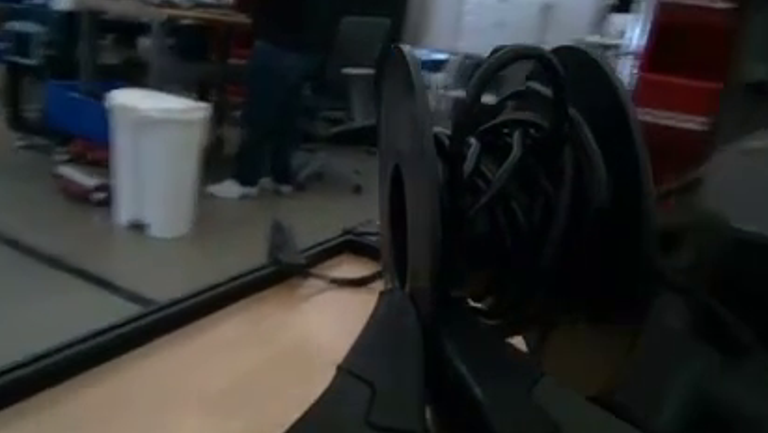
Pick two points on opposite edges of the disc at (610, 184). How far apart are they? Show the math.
Actual size ≈ 5.1 cm
Edge pixels: (595, 53), (626, 318)
Size in the image = sqrt((626 - 595)^2 + (318 - 53)^2) = 267 px
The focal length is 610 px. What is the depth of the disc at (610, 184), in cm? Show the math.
Depth = focal length * actual size / size in the image = 610 * 5.1 / 267 = 11.7 cm
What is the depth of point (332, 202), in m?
3.743
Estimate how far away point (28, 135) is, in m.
3.802
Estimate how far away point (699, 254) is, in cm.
21.5
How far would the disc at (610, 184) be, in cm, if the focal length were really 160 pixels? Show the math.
Depth = focal length * actual size / size in the image = 160 * 5.1 / 267 = 3.1 cm
